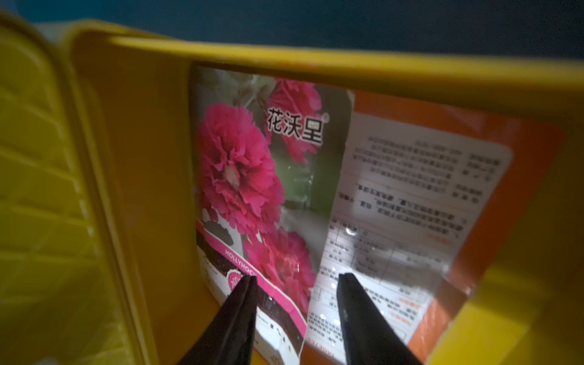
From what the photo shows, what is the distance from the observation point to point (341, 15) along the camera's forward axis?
0.283 ft

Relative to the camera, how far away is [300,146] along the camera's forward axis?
0.095 m

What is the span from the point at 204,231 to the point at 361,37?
14.5 cm

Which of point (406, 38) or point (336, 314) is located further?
point (336, 314)

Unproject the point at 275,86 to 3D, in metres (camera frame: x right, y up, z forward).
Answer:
(-0.007, 0.037, 0.093)

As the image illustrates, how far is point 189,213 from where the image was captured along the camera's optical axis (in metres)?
0.145

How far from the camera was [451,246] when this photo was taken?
0.080 meters

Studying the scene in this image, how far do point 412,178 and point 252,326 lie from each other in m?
0.091

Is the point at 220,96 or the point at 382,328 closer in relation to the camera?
the point at 382,328

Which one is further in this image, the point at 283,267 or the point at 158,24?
the point at 158,24

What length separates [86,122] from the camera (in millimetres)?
54

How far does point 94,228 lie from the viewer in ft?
0.201

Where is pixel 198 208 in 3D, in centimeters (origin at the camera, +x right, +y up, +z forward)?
(-6.6, -2.2, 14.5)

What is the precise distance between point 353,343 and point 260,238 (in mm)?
66

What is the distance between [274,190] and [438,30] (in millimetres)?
89

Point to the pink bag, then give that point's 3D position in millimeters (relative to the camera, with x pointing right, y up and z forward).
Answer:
(246, 176), at (-25, -1, 115)

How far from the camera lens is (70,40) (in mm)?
49

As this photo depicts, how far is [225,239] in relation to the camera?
0.456 feet
